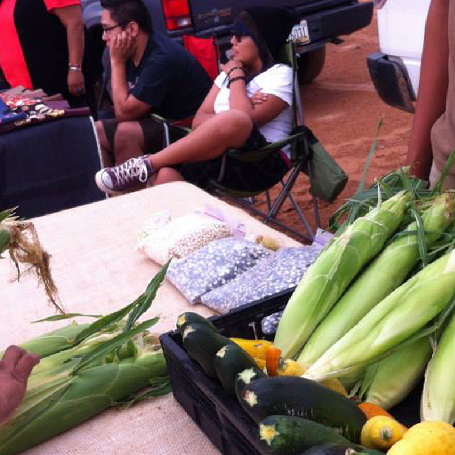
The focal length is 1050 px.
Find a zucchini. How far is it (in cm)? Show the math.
Location: (302, 403)
Endpoints: (243, 388), (364, 418)
Size in pixels = sqrt((364 - 243)**2 + (418 - 388)**2) = 125 px
Physical size ~ 12.9 cm
Depth = focal length * physical size / size in pixels = 1050 * 12.9 / 125 = 108.4 cm
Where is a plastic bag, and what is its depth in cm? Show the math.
Location: (263, 278)
Endpoints: (207, 306), (320, 249)
Size in pixels = sqrt((320 - 207)**2 + (306 - 249)**2) = 127 px
Physical size ~ 18.5 cm
Depth = focal length * physical size / size in pixels = 1050 * 18.5 / 127 = 153.0 cm
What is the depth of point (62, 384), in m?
1.315
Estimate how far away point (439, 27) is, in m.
1.538
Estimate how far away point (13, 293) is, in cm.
168.1
